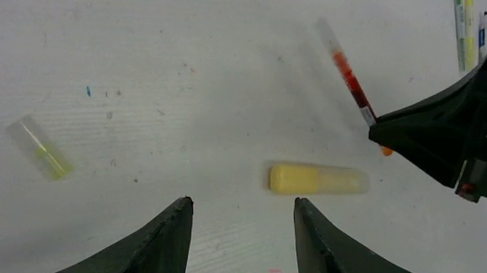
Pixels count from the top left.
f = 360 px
Q1. How far away along the pointing direction is the thick yellow highlighter at column 290, row 178 from the gripper fingertips?
(a) 1 centimeter (b) 3 centimeters (c) 5 centimeters (d) 9 centimeters
A1. d

Q2. Estimate the left/right move needed to align the gripper with the thick yellow highlighter at column 290, row 178.
(a) 3 centimeters left (b) 3 centimeters right
A2. b

